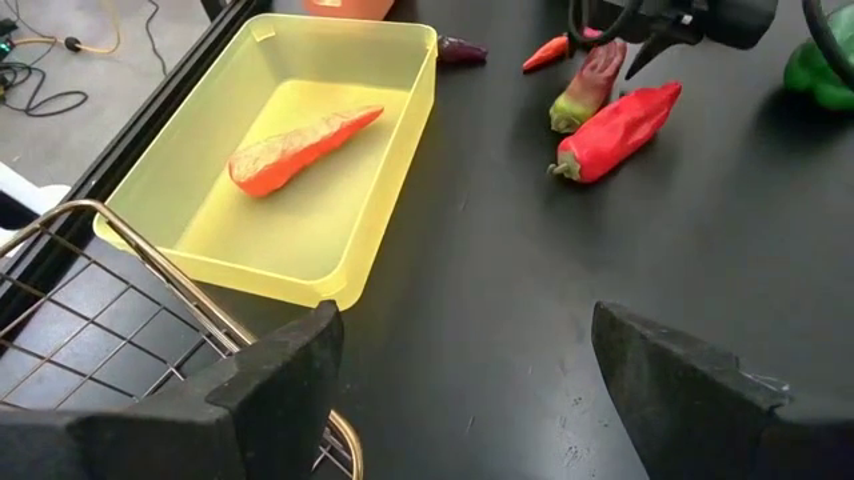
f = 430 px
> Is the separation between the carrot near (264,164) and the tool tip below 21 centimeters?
no
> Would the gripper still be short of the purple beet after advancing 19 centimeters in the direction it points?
yes
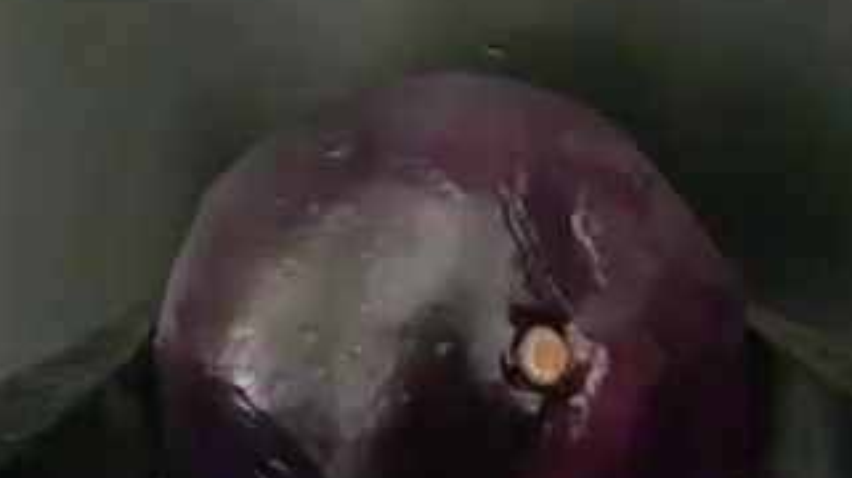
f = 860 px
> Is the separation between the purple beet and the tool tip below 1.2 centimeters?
no
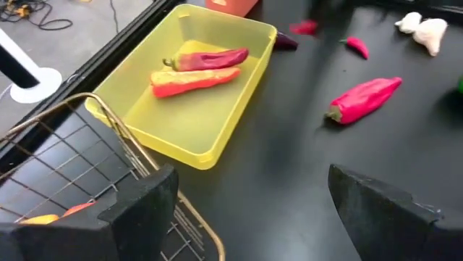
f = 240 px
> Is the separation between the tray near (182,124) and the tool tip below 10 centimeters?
no
